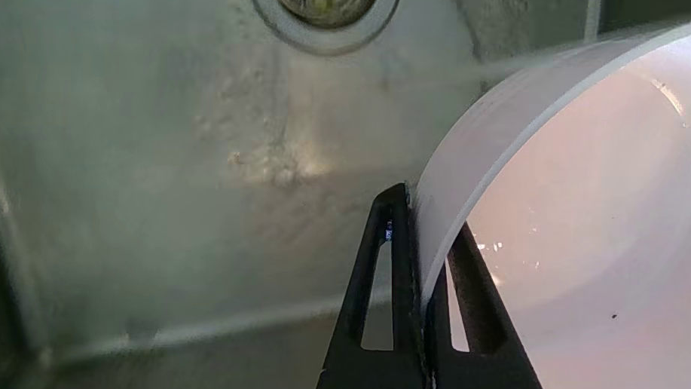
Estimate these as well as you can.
1. I want to know how far the point at <196, 207> is from the camera.
14.6 inches
2. What's the distance from my viewpoint to the point at <261, 182>?
15.0 inches
3. Can you tell how far the point at <188, 273> is from the camera?
14.9 inches
4. What is the depth value of the point at <368, 93>?
15.2 inches
5. Q: distance between the point at <307, 19> and the point at <188, 273>?
8.2 inches
6. Can you tell how far the point at <237, 266> is from the camera?
15.3 inches
7. the depth at the point at <114, 224>?
14.0 inches
8. So how far away from us is the point at <307, 19> in this picture?
14.1 inches
